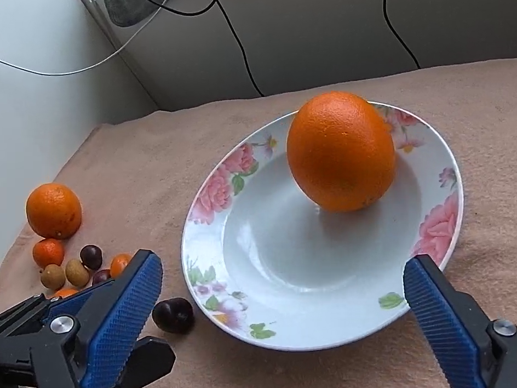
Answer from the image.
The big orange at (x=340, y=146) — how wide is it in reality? 6.3 cm.
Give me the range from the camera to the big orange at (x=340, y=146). 18.1 cm.
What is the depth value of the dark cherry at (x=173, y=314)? 19.6 cm.
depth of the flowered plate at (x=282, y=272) 20.4 cm.
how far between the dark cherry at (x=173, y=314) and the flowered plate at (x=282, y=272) 7.7 cm.
